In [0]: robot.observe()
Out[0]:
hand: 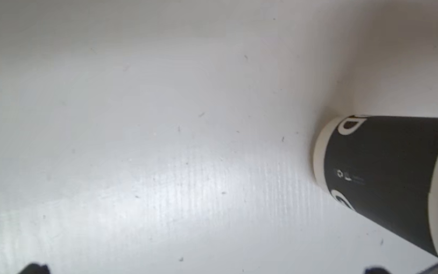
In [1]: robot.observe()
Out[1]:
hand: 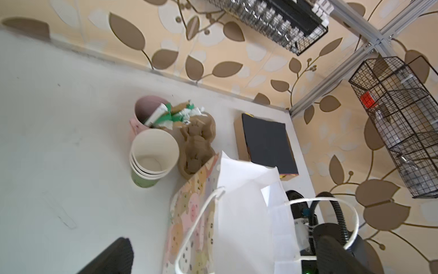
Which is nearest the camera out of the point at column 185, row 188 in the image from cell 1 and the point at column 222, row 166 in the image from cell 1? The point at column 222, row 166 in the image from cell 1 is closer to the camera.
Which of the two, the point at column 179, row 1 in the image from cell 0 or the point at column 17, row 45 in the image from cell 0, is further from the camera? The point at column 179, row 1 in the image from cell 0 lies farther out.
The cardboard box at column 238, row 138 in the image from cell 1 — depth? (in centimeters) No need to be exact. The depth is 66 centimeters.
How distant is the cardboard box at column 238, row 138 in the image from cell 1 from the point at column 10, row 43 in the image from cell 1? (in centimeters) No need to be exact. Roughly 65 centimeters.
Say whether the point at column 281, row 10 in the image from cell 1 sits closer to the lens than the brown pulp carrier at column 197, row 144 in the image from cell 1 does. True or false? true
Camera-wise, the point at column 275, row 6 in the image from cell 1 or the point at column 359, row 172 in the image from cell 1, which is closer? The point at column 275, row 6 in the image from cell 1 is the nearer one.
